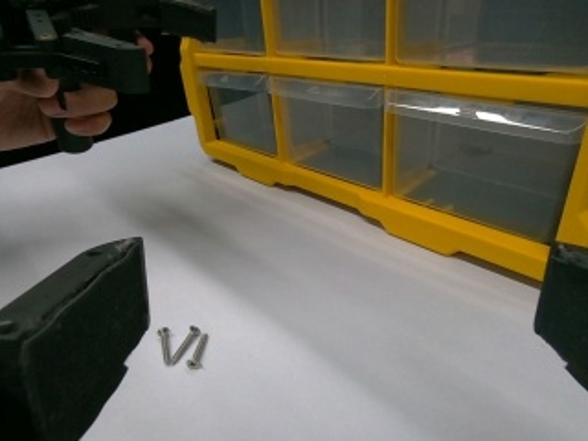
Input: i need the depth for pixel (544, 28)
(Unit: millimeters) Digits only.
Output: 190
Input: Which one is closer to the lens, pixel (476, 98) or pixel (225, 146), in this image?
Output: pixel (476, 98)
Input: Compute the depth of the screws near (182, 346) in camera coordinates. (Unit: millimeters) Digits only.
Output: 225
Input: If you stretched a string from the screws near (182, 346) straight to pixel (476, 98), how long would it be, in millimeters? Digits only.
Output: 216
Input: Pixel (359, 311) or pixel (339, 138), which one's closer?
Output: pixel (359, 311)
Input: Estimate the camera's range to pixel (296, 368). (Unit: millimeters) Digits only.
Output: 204
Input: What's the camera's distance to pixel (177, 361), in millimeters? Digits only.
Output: 218
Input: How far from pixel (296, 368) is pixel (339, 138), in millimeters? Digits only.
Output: 190
